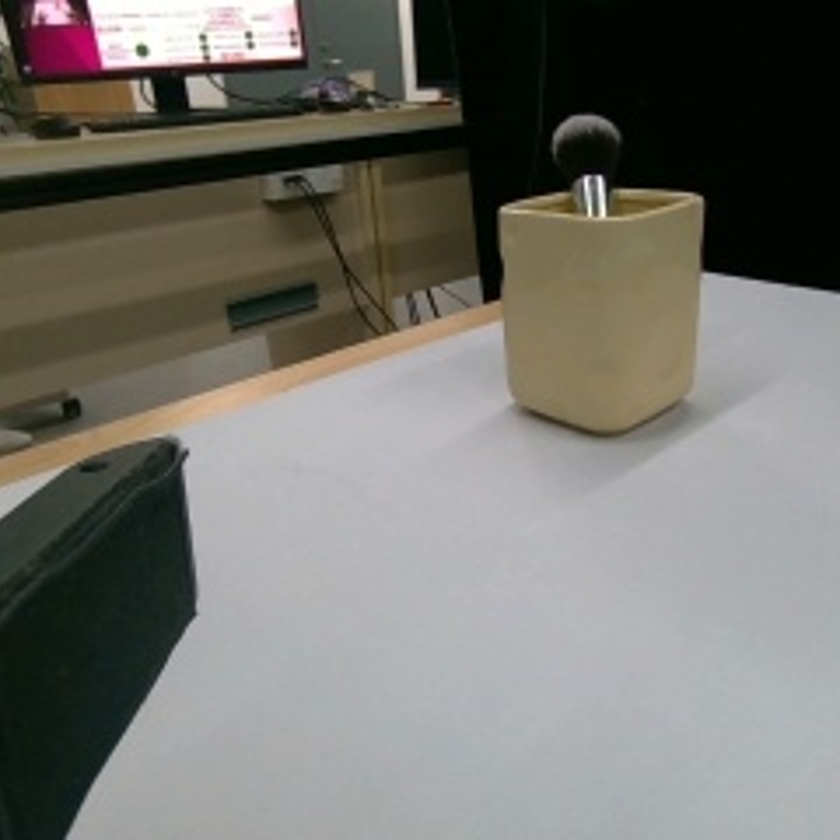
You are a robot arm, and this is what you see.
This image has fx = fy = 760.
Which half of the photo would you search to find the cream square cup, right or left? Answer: Right
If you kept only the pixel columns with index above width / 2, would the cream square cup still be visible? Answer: Yes
